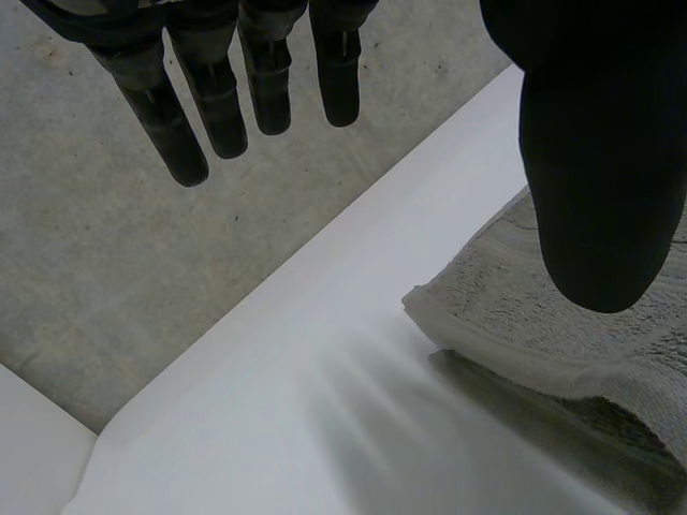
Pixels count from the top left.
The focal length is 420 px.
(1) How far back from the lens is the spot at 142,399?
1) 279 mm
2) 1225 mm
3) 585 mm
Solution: 3
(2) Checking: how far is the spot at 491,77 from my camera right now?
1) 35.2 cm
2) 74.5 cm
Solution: 2
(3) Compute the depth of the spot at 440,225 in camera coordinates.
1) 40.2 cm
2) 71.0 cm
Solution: 1
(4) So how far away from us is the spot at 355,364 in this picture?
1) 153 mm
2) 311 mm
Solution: 2
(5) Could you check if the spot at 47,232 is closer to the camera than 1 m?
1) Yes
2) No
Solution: 1
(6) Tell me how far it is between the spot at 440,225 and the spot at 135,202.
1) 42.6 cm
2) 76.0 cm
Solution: 1
